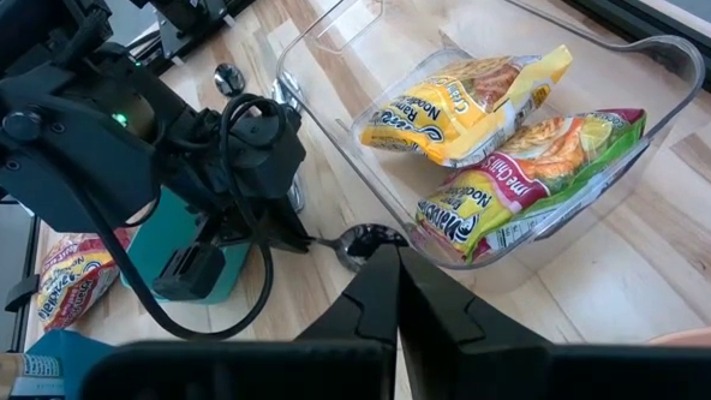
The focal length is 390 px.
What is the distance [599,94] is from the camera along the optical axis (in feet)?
0.999

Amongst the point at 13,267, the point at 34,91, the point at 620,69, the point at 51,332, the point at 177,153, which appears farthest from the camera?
the point at 13,267

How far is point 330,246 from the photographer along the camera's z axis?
35.4cm

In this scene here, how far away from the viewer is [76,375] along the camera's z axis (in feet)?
1.183

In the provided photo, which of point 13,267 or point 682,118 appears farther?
point 13,267

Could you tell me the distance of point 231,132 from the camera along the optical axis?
0.837 ft

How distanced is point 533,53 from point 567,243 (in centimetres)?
18.2

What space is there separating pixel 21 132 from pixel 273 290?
23.4 cm

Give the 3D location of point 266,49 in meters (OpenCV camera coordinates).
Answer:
(-0.125, -0.209, 0.542)

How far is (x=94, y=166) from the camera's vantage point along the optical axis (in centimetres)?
18.4

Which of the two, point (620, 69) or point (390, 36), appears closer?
point (620, 69)

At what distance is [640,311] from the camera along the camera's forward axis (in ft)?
0.772

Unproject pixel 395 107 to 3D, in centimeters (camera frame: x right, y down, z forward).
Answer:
(3.0, -7.0, 29.4)

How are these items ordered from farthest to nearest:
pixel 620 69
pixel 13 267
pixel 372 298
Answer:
pixel 13 267, pixel 620 69, pixel 372 298

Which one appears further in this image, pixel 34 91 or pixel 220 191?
pixel 220 191

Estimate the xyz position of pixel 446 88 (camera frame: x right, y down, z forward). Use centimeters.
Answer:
(6.5, -8.0, 27.7)

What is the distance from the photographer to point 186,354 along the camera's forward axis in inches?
1.34

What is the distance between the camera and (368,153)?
15.06 inches

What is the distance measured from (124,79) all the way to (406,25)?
30.9 centimetres

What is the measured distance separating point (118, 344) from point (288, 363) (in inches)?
18.90

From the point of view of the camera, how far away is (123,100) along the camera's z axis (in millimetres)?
206

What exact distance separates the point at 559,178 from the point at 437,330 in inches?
6.17

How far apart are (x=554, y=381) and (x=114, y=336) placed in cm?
50.1
